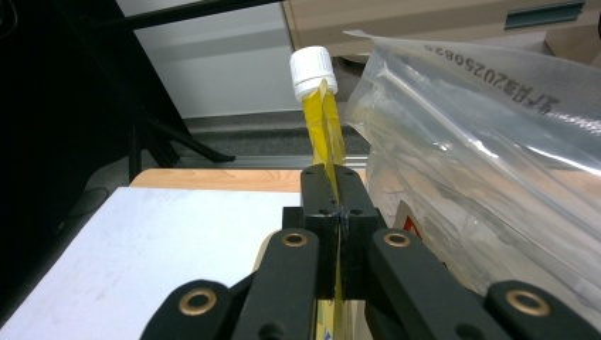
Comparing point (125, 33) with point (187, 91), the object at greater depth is point (187, 91).
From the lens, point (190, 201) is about 471 millimeters away.
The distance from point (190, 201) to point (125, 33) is 1041 millimeters.
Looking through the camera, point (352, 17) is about 1214 millimeters away.
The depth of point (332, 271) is 83 millimeters.
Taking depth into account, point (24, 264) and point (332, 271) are 1620 millimeters apart.
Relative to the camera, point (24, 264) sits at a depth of 1218 millimeters.
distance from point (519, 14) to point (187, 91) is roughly 1459 millimeters
